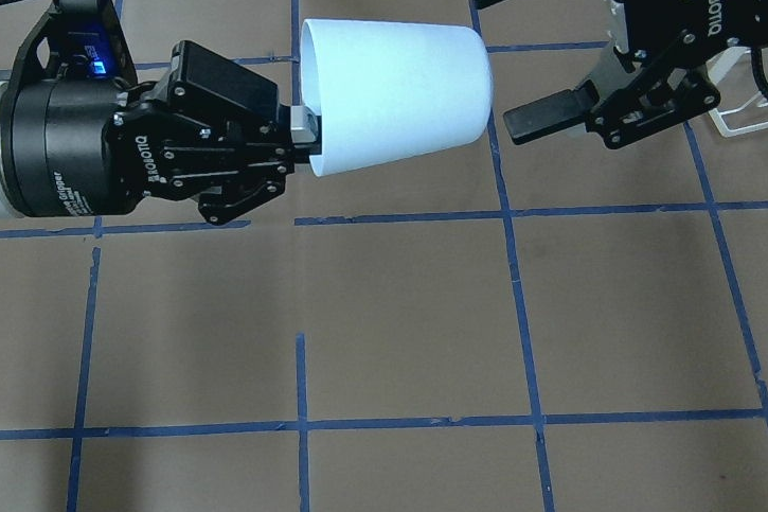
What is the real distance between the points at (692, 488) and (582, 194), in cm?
33.4
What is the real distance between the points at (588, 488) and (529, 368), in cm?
13.0
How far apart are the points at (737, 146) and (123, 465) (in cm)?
80.9
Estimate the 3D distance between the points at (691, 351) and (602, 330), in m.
0.094
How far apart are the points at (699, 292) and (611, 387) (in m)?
0.158
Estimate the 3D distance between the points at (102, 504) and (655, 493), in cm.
56.0
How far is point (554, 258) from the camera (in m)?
0.847
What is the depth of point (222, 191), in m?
0.435
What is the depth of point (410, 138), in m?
0.354
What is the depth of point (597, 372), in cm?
79.5
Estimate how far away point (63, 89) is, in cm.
38.5
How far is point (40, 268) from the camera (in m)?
0.878
